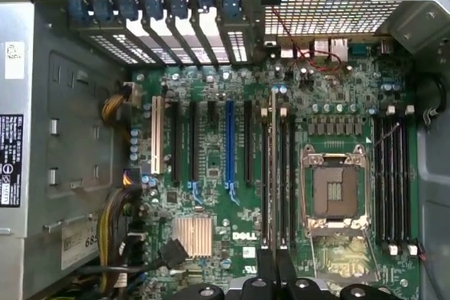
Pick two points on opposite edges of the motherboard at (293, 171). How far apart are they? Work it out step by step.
Real size ≈ 30.8 cm
Edge pixels: (142, 174), (416, 169)
Size in the image = √((416 − 142)² + (174 − 169)²) = 274 px
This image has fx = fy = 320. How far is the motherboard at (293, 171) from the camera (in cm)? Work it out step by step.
Depth = focal length × real size ÷ size in the image = 320 × 30.8 ÷ 274 = 36.0 cm
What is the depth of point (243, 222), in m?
0.354
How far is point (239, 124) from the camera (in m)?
0.359
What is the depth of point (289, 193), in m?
0.350
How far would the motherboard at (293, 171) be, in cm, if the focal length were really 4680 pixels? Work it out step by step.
Depth = focal length × real size ÷ size in the image = 4680 × 30.8 ÷ 274 = 526.1 cm
